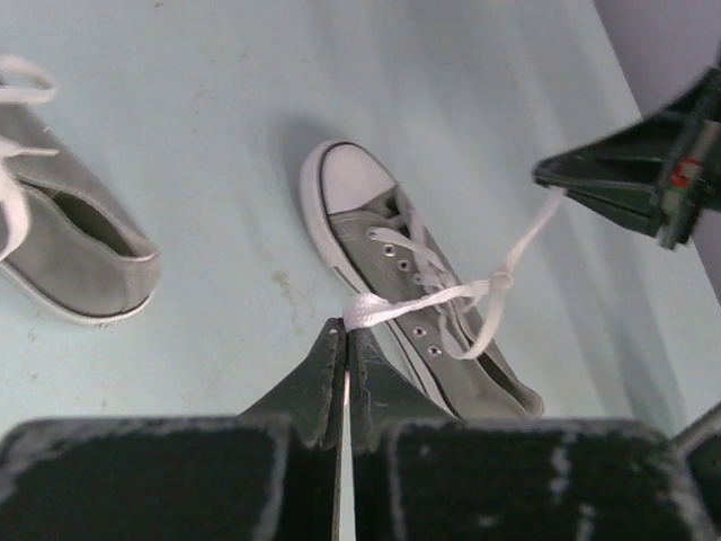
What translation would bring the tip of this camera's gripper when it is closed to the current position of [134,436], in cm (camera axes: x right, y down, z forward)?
(-1.2, -0.6, -11.6)

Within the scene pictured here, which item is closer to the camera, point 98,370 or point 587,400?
point 98,370

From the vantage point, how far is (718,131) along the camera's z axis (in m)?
0.27

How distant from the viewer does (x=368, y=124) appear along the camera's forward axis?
0.44 meters

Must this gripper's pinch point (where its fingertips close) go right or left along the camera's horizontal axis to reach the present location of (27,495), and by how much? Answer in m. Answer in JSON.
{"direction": "left", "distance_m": 0.018}

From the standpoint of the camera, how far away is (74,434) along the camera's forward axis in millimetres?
34

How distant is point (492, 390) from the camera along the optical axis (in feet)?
1.14

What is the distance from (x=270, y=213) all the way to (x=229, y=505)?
344 millimetres

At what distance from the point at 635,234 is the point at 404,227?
39.5cm

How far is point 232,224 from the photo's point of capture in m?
0.35

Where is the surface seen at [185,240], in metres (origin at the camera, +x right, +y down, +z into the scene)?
(-0.119, -0.020, 0.328)

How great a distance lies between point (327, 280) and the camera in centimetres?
37.4

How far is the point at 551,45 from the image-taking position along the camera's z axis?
0.63 meters

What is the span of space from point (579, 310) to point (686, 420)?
19.7 centimetres

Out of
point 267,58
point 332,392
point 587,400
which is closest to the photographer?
point 332,392

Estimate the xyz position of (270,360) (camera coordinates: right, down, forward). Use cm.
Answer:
(-6.2, 6.2, 33.5)

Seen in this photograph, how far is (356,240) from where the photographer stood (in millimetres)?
348

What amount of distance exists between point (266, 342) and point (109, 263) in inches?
4.89

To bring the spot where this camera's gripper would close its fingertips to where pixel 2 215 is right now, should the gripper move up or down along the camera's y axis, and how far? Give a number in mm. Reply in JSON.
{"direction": "up", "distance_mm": 45}

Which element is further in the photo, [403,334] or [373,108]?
[373,108]

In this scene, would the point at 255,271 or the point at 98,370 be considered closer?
the point at 98,370

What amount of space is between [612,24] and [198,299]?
0.76 metres

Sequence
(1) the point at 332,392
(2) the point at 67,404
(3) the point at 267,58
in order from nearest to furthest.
(1) the point at 332,392
(2) the point at 67,404
(3) the point at 267,58

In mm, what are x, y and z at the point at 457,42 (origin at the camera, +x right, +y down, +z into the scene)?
(108, -252, 535)

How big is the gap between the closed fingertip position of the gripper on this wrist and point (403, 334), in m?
0.22

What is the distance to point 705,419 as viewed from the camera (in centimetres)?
57.1

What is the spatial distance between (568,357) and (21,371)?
454mm
